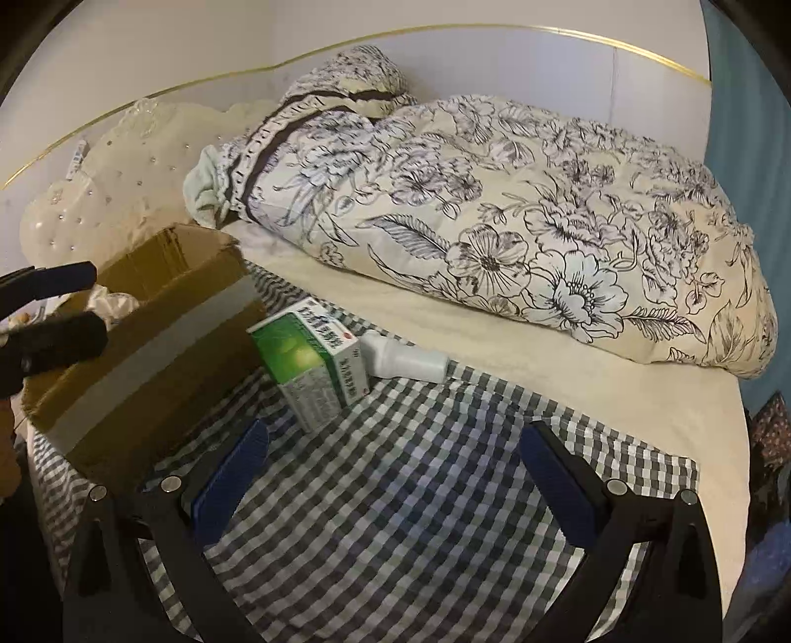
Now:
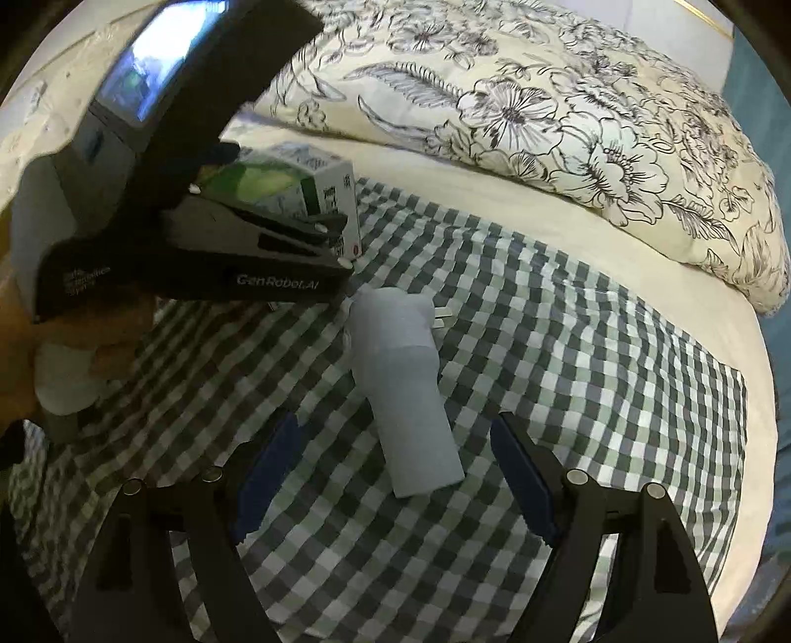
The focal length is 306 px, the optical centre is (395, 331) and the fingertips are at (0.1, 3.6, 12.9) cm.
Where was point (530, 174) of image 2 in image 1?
[505, 312]
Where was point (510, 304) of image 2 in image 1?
[471, 434]
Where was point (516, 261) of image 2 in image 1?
[478, 402]
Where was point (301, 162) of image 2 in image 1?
[323, 336]
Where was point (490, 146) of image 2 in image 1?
[472, 293]
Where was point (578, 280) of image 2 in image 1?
[529, 410]
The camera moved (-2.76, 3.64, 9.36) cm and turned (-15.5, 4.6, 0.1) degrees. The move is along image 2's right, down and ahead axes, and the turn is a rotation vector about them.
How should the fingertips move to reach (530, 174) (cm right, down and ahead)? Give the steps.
Match in image 1: (505, 312)
Lens distortion: too large to triangulate
Depth by eye: about 25.4 cm
Right of the camera: about 13.5 cm
Down from the camera: about -15.7 cm
From the fingertips = (right, down, depth) - fingertips = (13.5, -15.7, 25.4) - (0.1, 3.6, 12.9) = (13.4, -19.3, 12.5) cm
Between the fingers? no
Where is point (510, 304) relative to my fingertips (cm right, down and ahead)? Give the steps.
Match in image 1: (471, 434)
Lens distortion: small
Without the rotation = (471, 434) rotated by (15.5, -4.6, -0.1) degrees = (442, 347)
Parallax in x = 442 - 510 = -68 px
Pixels from centre = 442 - 395 = 47 px
Depth = (focal length * move right - pixels from centre * move ahead) / parallax = (306 * (-2.76) - 47 * 9.36) / (-68) = (-844.56 - 439.92) / (-68) = -1284.48 / (-68) = 18.9 cm
Right of the camera: about 7.5 cm
Down from the camera: about -1.8 cm
From the fingertips = (right, down, depth) - fingertips = (7.5, -1.8, 18.9) - (0.1, 3.6, 12.9) = (7.4, -5.4, 6.0) cm
Between the fingers? no
